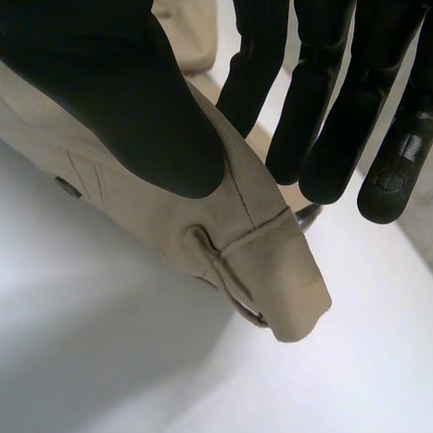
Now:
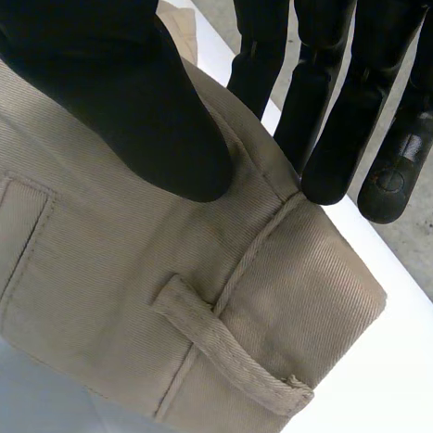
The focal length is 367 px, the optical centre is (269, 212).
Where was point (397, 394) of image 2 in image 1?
[378, 334]
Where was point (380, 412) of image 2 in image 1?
[360, 344]
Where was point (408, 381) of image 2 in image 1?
[391, 326]
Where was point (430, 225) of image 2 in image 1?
[430, 197]
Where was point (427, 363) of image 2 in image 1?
[413, 316]
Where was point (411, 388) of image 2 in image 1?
[393, 331]
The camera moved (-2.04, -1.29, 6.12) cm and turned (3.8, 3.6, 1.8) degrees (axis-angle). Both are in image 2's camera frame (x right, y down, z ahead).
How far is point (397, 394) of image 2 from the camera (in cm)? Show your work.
Match in image 1: (378, 334)
Lens distortion: small
Corrected for the turn = (378, 334) rotated by (-3.8, -3.6, -1.8) degrees = (360, 356)
Disparity in y = 356 - 394 = -38 px
Pixels from centre = 356 - 212 = 144 px
Depth = (focal length * move down - pixels from centre * move ahead) / disparity = (367 * (-1.29) - 144 * 6.12) / (-38) = (-473.43 - 881.28) / (-38) = -1354.71 / (-38) = 35.7 cm
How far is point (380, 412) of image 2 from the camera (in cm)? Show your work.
Match in image 1: (360, 344)
Lens distortion: small
Corrected for the turn = (360, 344) rotated by (-3.8, -3.6, -1.8) degrees = (342, 367)
Disparity in y = 367 - 412 = -45 px
Pixels from centre = 367 - 212 = 155 px
Depth = (focal length * move down - pixels from centre * move ahead) / disparity = (367 * (-1.29) - 155 * 6.12) / (-45) = (-473.43 - 948.6) / (-45) = -1422.03 / (-45) = 31.6 cm
